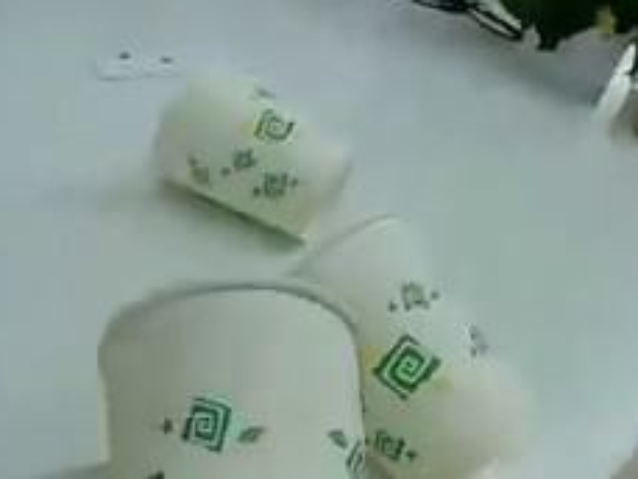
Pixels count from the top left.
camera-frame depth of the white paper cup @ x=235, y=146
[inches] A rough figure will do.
11 inches

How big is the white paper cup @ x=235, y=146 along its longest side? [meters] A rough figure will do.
0.09 meters

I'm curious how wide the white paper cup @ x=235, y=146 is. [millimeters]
55 millimeters

